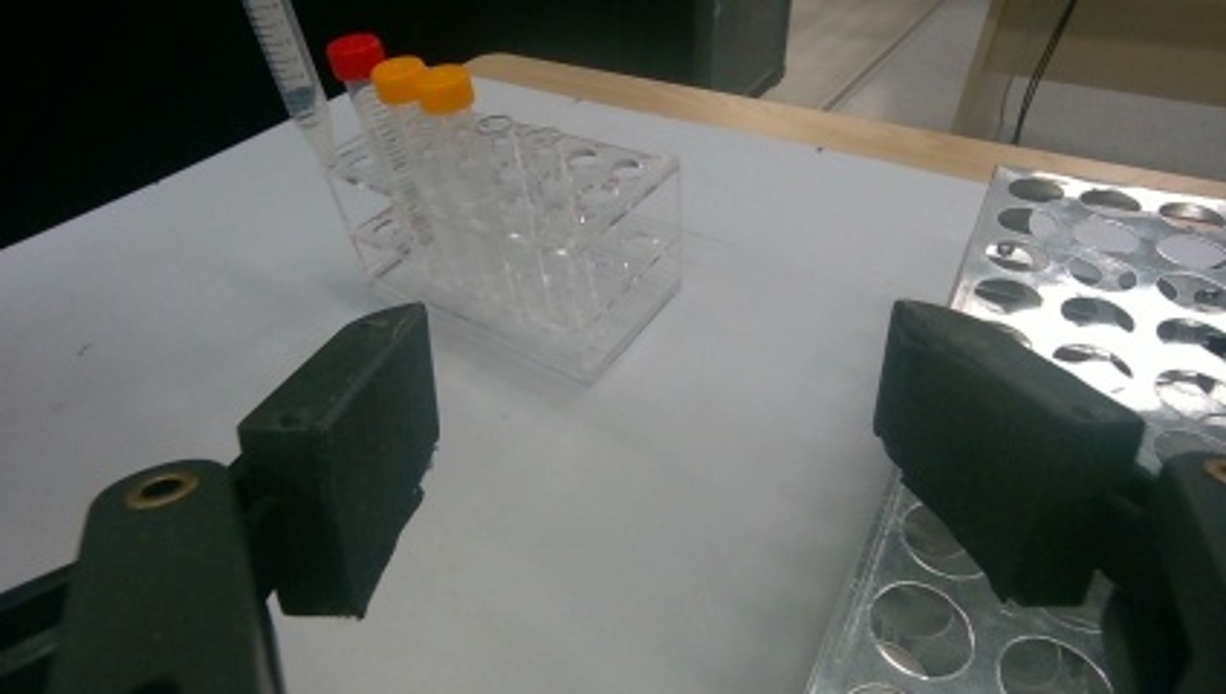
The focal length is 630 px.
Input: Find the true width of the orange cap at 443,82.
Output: The orange cap at 443,82: about 1.9cm.
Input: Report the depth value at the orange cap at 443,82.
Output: About 22.8cm.
